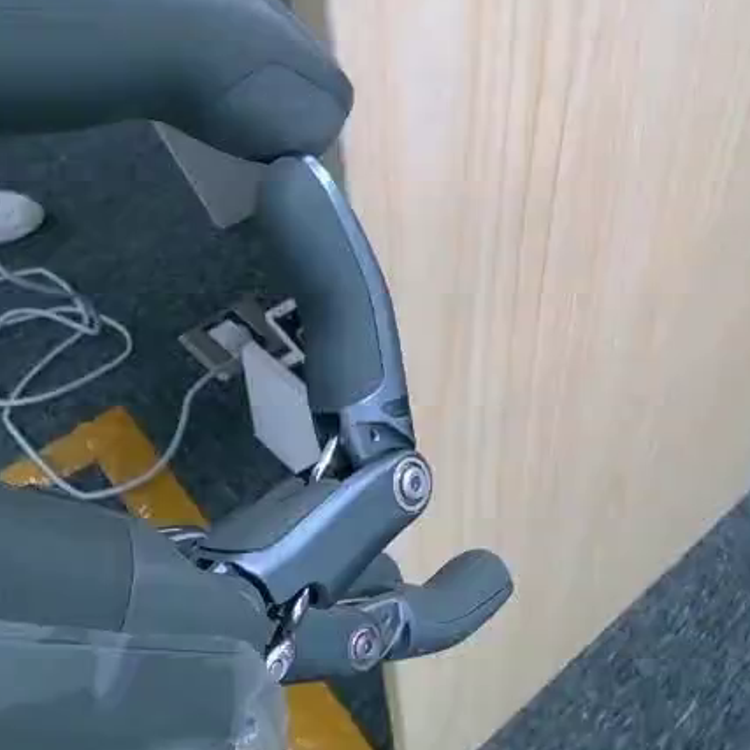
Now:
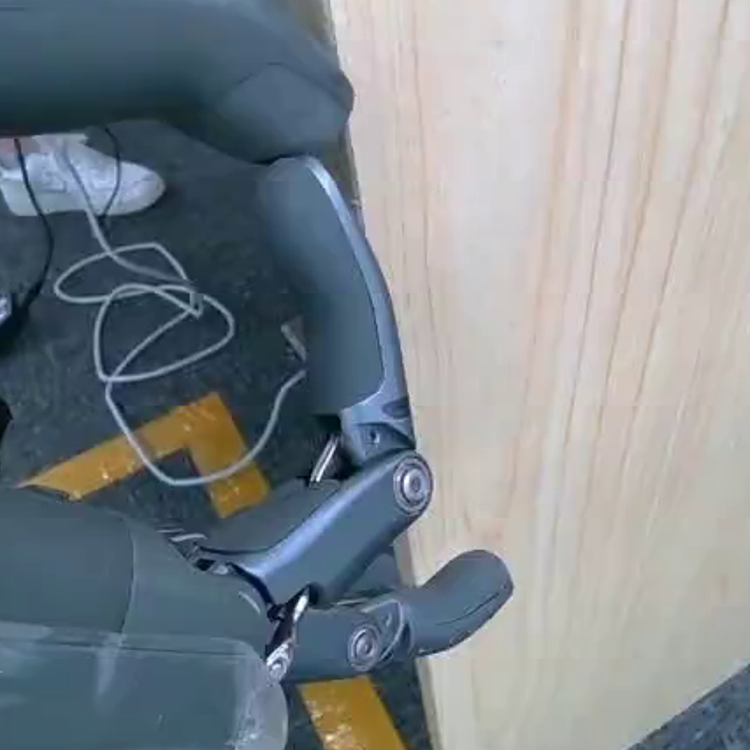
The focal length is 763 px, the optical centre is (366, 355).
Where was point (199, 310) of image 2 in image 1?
[94, 328]
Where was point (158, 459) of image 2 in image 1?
[67, 475]
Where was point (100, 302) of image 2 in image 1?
out of view
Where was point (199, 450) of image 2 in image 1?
[108, 463]
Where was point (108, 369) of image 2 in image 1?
[3, 394]
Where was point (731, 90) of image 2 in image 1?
[590, 4]
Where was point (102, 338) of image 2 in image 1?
out of view
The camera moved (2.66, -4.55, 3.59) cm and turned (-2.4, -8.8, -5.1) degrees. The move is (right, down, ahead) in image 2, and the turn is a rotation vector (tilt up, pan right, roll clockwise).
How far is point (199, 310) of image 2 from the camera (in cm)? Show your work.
In image 1: (94, 328)
Lens distortion: small
Without the rotation = (94, 328) rotated by (2.4, 8.8, 5.1) degrees = (224, 280)
Parallax in y = 280 - 310 = -30 px
Pixels from centre = 280 - 355 = -75 px
Depth = (focal length · move down - pixels from centre · move ahead) / parallax = (763 · (-4.55) - (-75) · 3.59) / (-30) = (-3471.65 - (-269.25)) / (-30) = -3202.4 / (-30) = 106.7 cm
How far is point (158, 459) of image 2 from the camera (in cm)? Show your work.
In image 1: (67, 475)
Lens distortion: small
Without the rotation = (67, 475) rotated by (2.4, 8.8, 5.1) degrees = (189, 417)
Parallax in y = 417 - 459 = -42 px
Pixels from centre = 417 - 355 = 62 px
Depth = (focal length · move down - pixels from centre · move ahead) / parallax = (763 · (-4.55) - 62 · 3.59) / (-42) = (-3471.65 - 222.58) / (-42) = -3694.23 / (-42) = 88.0 cm
